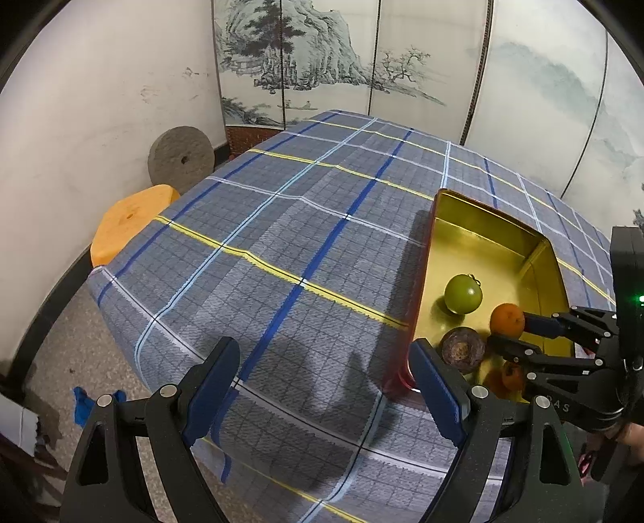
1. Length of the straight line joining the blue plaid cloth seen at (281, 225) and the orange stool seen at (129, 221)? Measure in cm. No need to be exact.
The distance is about 57 cm.
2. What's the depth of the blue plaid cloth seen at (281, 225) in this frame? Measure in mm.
Roughly 278 mm.
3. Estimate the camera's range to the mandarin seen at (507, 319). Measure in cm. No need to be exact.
Roughly 16 cm from the viewpoint.
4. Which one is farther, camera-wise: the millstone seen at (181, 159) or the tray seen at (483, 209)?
The millstone.
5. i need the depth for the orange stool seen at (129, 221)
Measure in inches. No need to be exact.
It's 21 in away.
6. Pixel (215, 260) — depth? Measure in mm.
Pixel (215, 260) sits about 243 mm away.
